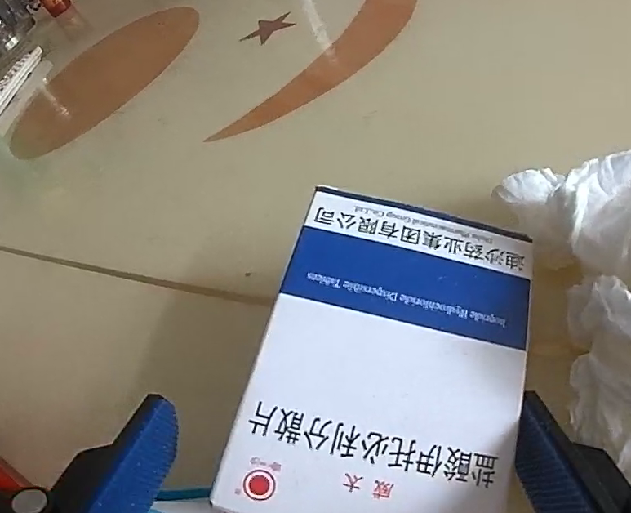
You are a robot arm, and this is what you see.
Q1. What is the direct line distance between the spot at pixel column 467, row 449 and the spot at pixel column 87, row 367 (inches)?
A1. The distance is about 6.1 in.

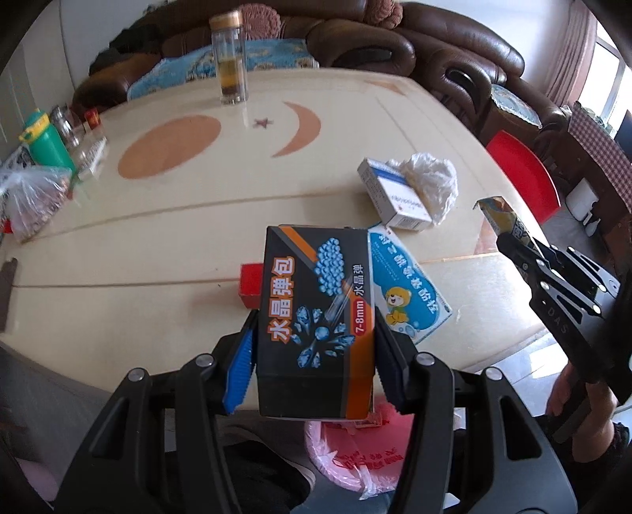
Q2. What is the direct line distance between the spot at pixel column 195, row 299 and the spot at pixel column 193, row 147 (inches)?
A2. The distance is about 10.3 in.

